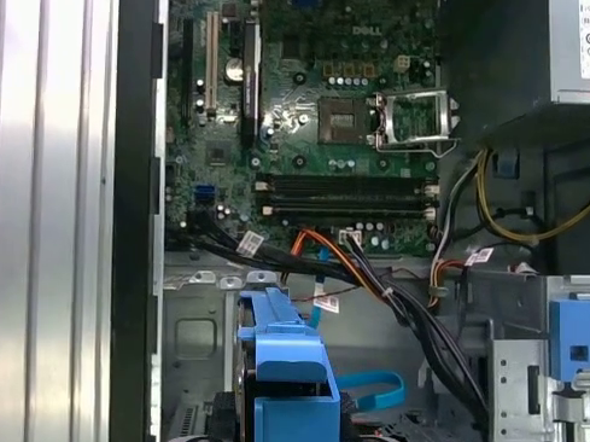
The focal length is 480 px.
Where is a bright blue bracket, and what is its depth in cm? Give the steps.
Pixel: (295, 429)
Edges: (255, 403), (339, 395)
Span in pixels = sqrt((339 - 255)**2 + (403 - 395)**2) = 84 px
Real span ~ 2.1 cm
Depth = focal length * real span / span in pixels = 480 * 2.1 / 84 = 12.0 cm
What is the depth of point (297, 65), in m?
0.426
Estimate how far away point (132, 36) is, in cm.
26.1
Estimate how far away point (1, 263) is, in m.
0.424
